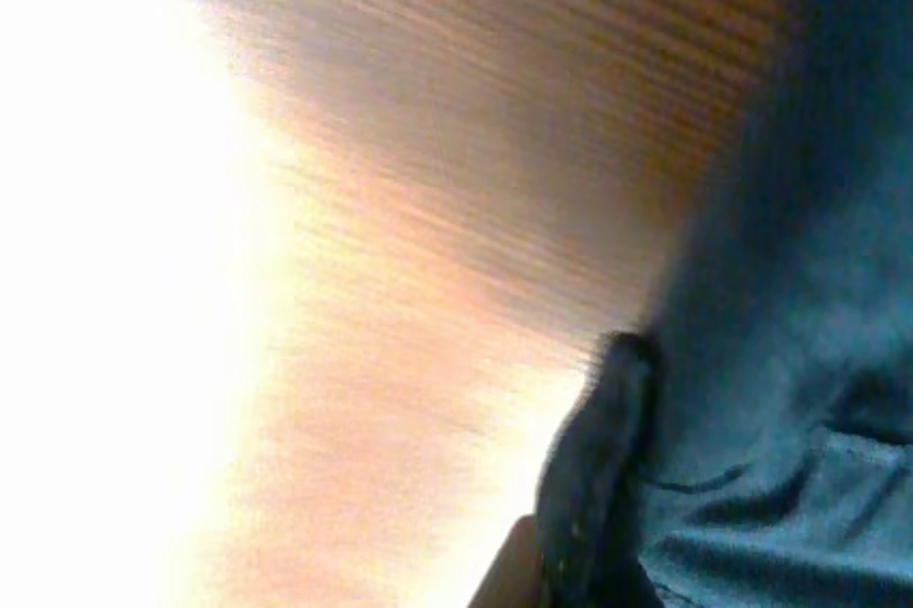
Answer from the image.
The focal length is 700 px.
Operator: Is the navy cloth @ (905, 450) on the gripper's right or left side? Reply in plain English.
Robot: Horizontally, the navy cloth @ (905, 450) is offset from the gripper to the right.
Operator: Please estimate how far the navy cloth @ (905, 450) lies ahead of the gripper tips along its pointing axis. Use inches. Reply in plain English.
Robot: The approach depth from the fingertips to the navy cloth @ (905, 450) is about 1.3 inches.
